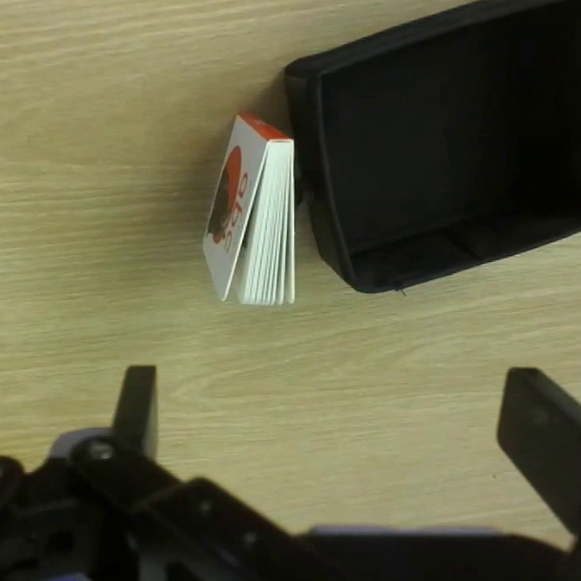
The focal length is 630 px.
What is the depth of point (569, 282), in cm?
47.3
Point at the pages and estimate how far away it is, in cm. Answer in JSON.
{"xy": [273, 226], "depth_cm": 33.1}
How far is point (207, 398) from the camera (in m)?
0.48
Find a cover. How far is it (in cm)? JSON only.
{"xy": [235, 206], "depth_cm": 34.9}
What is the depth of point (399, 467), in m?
0.53
